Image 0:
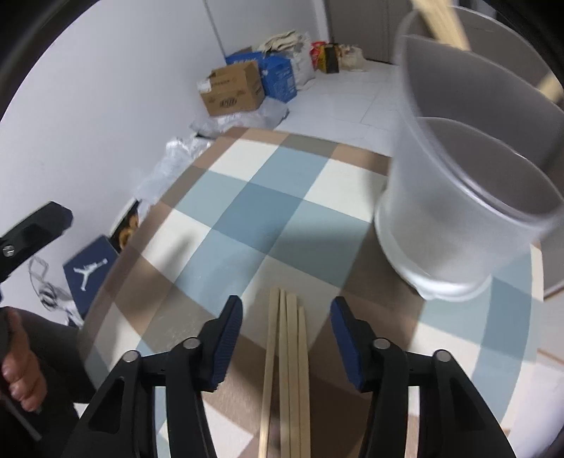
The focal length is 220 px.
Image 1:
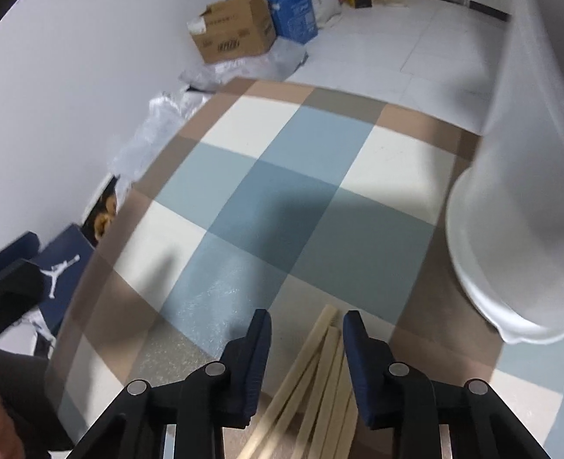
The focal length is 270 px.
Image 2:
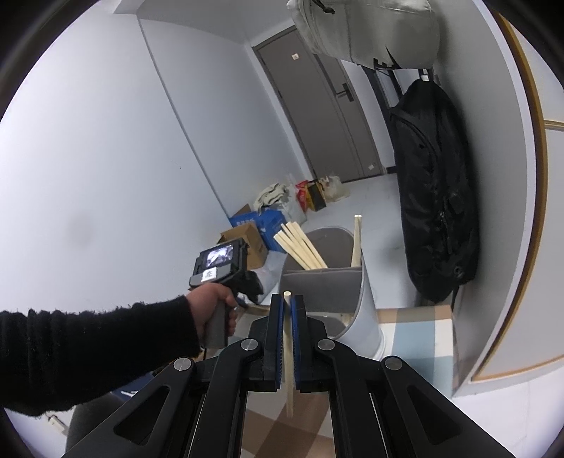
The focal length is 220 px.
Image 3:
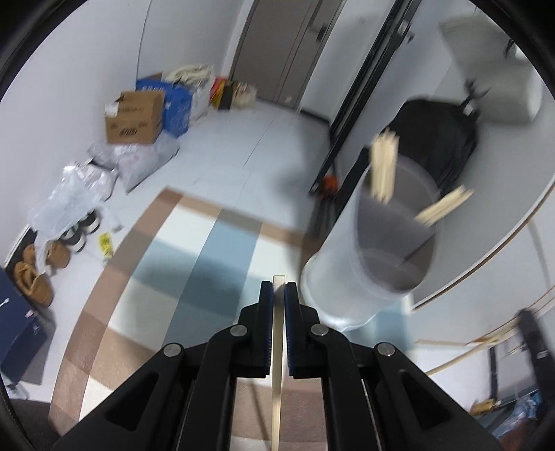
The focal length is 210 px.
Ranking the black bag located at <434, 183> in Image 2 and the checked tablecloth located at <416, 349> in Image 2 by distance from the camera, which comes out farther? the black bag
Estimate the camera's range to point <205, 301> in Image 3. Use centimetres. 22.6 cm
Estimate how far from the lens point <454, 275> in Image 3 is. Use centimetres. 29.7 cm
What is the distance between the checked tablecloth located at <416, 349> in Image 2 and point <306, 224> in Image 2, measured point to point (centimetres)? 156.7 cm
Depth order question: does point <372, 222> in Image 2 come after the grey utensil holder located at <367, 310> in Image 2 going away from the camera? yep
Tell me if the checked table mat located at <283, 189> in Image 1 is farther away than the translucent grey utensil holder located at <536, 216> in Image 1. yep
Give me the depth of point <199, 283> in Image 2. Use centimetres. 31.6 cm
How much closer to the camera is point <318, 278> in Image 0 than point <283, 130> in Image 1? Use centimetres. 3.7 cm
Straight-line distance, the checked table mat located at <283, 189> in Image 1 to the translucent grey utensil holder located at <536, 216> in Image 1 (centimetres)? 13.9 cm
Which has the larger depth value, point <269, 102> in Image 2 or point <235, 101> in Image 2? point <269, 102> in Image 2
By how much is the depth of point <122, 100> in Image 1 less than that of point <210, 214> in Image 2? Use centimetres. 60.2 cm
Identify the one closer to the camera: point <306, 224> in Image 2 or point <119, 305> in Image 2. point <119, 305> in Image 2
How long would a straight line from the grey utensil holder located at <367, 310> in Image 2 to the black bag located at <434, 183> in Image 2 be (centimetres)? 22.6 cm
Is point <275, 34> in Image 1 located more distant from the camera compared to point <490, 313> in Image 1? yep
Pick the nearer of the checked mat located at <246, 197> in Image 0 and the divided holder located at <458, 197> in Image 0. the divided holder
